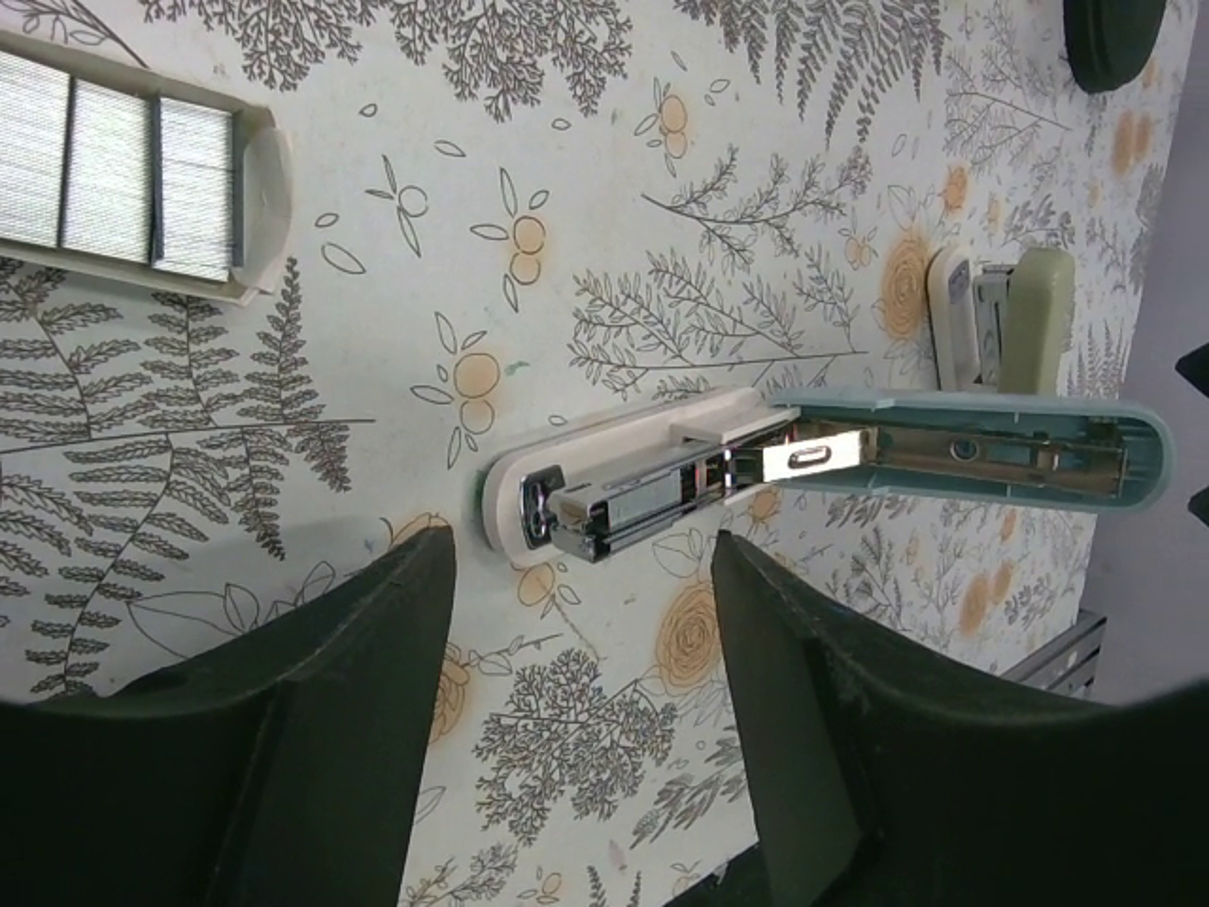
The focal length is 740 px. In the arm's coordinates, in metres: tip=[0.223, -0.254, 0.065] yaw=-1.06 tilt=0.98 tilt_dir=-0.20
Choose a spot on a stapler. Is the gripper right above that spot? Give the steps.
Stapler: pixel (586, 492)
Where the gripper would land: (456, 508)
Error right in the picture ≈ 0.021 m
Error up in the picture ≈ 0.005 m
Picture right, in the arm's axes = (cos(yaw), sin(yaw)) = (cos(-1.06), sin(-1.06)) = (0.489, -0.872)
Picture up, in the arm's axes = (-sin(yaw), cos(yaw)) = (0.872, 0.489)
Move = error right · picture right + error up · picture up = 0.021 · (0.489, -0.872) + 0.005 · (0.872, 0.489) = (0.015, -0.016) m
Goal = tip + move = (0.223, -0.254) + (0.015, -0.016) = (0.238, -0.270) m
Length of the move = √(0.015² + (-0.016)²) = 0.022 m
Lined up (within 0.02 m)? 0.022 ≥ 0.02, so no
